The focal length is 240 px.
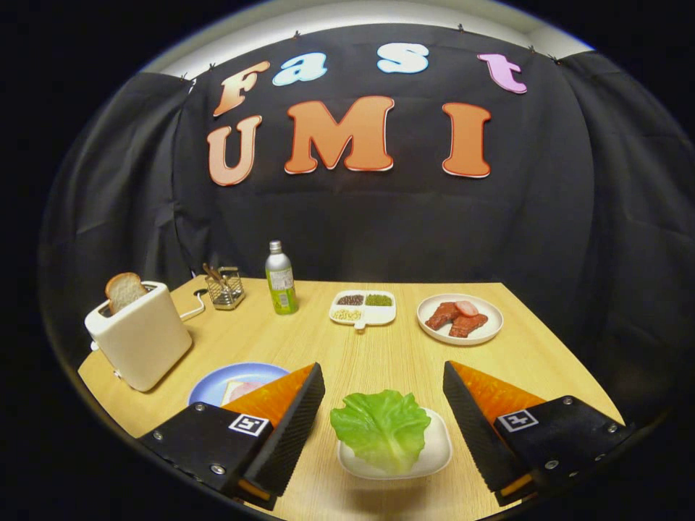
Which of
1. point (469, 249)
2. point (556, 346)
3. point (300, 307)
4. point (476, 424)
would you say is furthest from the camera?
point (469, 249)

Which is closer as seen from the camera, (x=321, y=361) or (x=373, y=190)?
(x=321, y=361)

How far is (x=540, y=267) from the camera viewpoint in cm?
64.4

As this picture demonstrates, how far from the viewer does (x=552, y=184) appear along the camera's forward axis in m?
0.54

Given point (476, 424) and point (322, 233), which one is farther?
point (322, 233)

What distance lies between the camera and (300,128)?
2.222ft

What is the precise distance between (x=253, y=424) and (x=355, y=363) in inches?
14.08

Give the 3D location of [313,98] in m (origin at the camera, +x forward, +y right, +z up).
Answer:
(0.626, -0.144, 0.640)

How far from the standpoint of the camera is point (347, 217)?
2.497 feet

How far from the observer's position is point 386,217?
0.73 metres

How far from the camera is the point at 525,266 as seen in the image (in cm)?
66.6

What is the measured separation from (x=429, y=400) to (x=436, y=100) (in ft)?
2.92

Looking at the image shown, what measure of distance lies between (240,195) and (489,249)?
0.93 meters

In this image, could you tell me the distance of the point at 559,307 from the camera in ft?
2.14

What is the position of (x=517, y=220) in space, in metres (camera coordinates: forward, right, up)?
(0.630, 0.557, 0.163)

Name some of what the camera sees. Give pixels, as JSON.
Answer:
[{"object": "white tray", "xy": [435, 452]}, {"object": "leafy greens", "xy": [381, 430]}]

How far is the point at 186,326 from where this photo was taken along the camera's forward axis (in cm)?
47.4

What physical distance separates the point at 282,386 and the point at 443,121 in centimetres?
80.8
